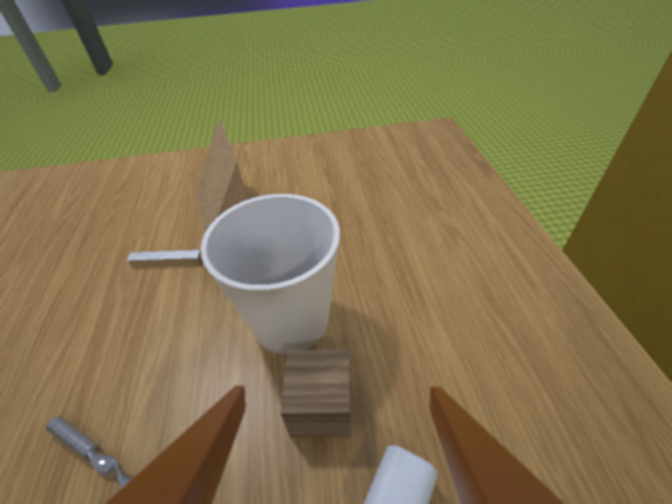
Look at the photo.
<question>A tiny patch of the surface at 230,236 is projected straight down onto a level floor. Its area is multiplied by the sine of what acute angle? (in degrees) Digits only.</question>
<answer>8</answer>
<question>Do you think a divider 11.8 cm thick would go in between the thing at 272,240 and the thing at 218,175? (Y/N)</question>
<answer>N</answer>
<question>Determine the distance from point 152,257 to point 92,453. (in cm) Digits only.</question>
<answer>15.5</answer>
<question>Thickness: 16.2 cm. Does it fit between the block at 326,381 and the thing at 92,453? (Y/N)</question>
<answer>N</answer>
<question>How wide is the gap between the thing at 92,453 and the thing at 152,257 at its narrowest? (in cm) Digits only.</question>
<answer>12.9</answer>
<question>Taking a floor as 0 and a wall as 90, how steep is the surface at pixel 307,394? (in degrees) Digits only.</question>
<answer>0</answer>
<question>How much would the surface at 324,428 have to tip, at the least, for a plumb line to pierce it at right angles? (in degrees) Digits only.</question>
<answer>90</answer>
